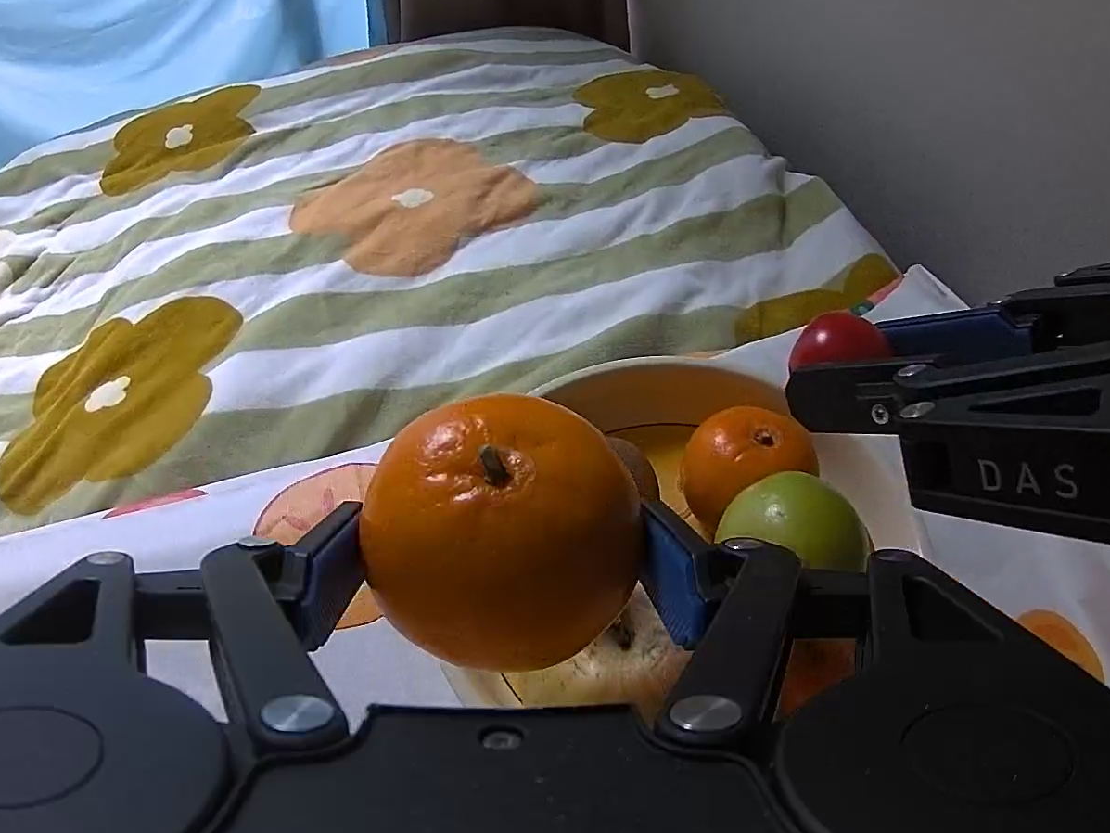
What distance is there between the glossy orange at (502, 531) and the small orange mandarin at (748, 453)?
[A] 325 millimetres
[B] 84 millimetres
[C] 165 millimetres
[D] 637 millimetres
C
100 millimetres of clearance, enough for the glossy orange?
[A] No
[B] Yes
B
I want the one farther from the camera, the small orange mandarin or the glossy orange.
[A] the glossy orange
[B] the small orange mandarin
B
